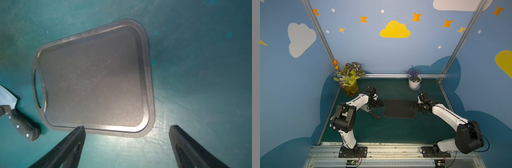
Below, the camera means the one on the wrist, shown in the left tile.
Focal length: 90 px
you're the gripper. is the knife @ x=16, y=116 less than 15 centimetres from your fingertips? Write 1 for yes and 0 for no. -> 0
